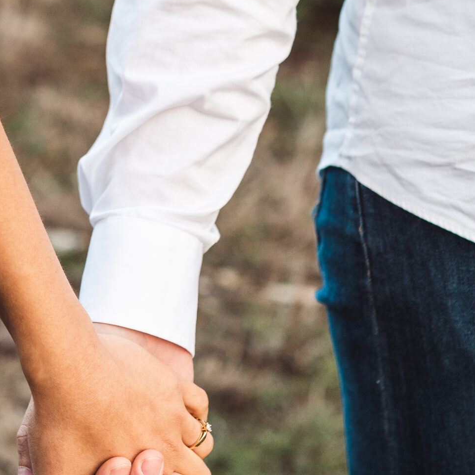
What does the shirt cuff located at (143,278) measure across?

Best guess: 9 centimetres.

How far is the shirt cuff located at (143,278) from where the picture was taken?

109 centimetres, roughly.

